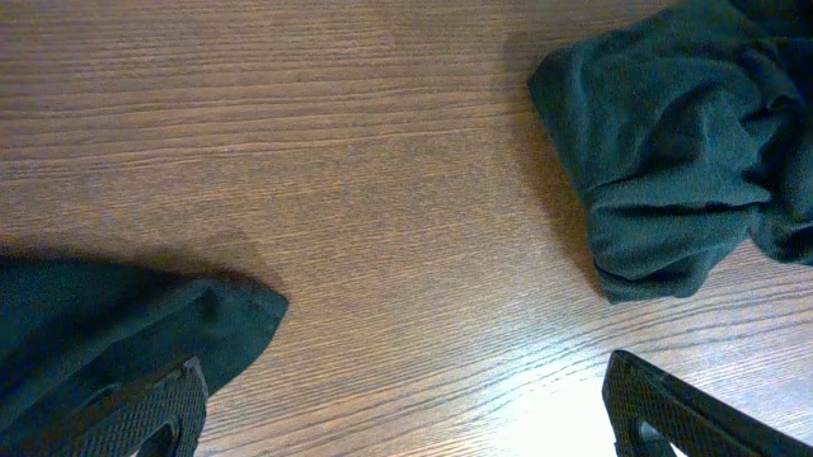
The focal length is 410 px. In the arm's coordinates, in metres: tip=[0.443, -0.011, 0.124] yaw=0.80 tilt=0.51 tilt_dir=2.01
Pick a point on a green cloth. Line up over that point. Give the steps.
Green cloth: pixel (673, 100)
Going straight down, the gripper lands at: (357, 295)
Gap right in the picture ≈ 0.162 m
Gap up in the picture ≈ 0.106 m
Picture right, in the arm's axes = (cos(yaw), sin(yaw)) = (cos(0.80), sin(0.80)) = (0.697, 0.717)
Picture up, in the arm's axes = (-sin(yaw), cos(yaw)) = (-0.717, 0.697)
Move = gap right × picture right + gap up × picture up = 0.162 × (0.697, 0.717) + 0.106 × (-0.717, 0.697) = (0.037, 0.190) m
New position = tip + move = (0.443, -0.011) + (0.037, 0.190) = (0.480, 0.179) m
Distance to move = √(0.037² + 0.190²) = 0.194 m
Lined up already (within 0.02 m)? 0.194 ≥ 0.02, so no
